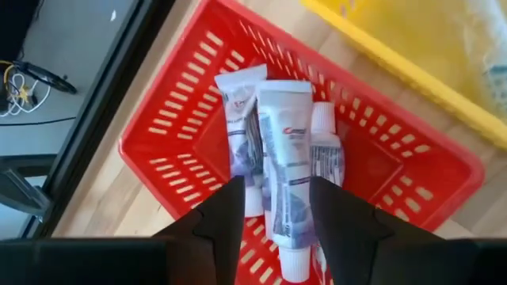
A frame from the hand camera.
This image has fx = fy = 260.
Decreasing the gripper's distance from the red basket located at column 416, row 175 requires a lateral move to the right.
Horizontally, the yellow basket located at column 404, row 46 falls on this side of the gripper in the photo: right
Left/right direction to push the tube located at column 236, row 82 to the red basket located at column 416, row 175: right.
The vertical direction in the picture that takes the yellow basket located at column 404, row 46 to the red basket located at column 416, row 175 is down.
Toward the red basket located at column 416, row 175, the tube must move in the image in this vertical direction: down.
